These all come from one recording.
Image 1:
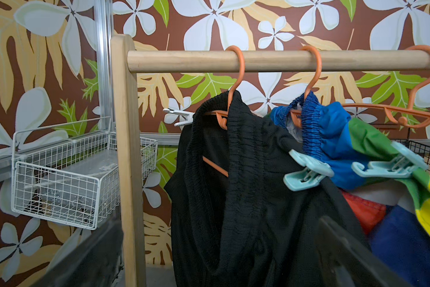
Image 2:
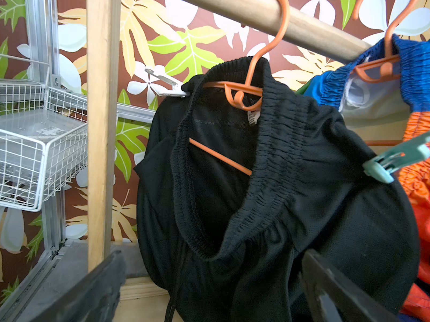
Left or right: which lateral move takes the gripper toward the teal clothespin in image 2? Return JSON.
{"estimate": "right"}

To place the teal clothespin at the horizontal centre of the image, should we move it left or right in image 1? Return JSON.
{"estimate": "left"}

